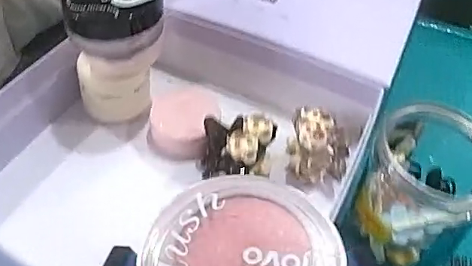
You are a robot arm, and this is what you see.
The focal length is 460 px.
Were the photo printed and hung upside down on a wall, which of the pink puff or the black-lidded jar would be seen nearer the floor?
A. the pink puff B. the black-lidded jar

B. the black-lidded jar

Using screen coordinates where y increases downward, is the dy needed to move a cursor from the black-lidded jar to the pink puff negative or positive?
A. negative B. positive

B. positive

